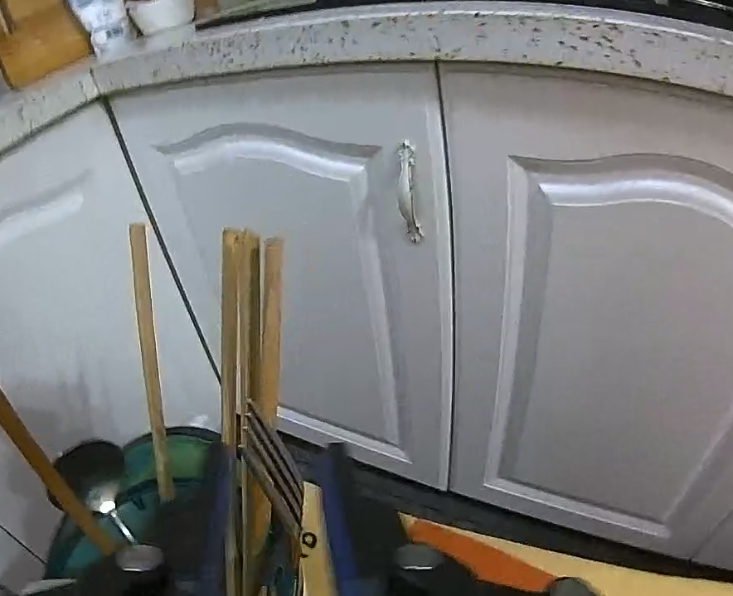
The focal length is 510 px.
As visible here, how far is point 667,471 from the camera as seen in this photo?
0.55 meters

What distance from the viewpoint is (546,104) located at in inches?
15.09

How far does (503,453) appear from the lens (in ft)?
2.24

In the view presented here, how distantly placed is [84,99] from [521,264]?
1.800 feet

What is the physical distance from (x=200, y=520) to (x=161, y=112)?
59.3 cm

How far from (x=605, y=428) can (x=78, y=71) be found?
31.68 inches

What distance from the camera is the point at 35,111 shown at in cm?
47.7

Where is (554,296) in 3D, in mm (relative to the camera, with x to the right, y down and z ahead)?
(192, -4, 495)

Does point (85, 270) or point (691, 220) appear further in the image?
point (85, 270)

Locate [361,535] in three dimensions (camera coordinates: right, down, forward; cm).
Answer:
(0.0, 4.3, 8.6)

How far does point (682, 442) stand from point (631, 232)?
0.937ft

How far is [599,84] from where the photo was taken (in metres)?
0.35

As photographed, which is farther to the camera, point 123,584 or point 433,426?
point 433,426

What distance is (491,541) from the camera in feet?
0.95

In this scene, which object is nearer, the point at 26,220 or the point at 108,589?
the point at 108,589

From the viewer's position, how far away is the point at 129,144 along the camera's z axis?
0.63m

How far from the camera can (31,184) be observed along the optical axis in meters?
0.51
